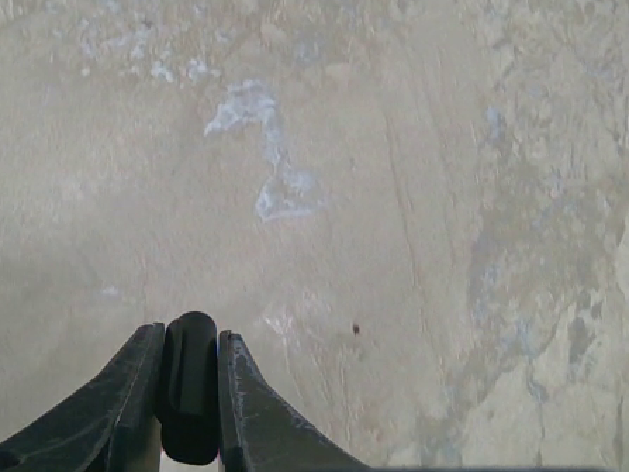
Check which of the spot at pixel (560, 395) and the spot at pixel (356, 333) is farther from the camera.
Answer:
the spot at pixel (560, 395)
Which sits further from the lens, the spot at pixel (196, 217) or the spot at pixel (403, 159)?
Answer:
the spot at pixel (403, 159)
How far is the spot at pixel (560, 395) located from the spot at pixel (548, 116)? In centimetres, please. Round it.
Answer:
13 cm
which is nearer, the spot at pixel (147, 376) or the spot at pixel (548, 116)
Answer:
the spot at pixel (147, 376)
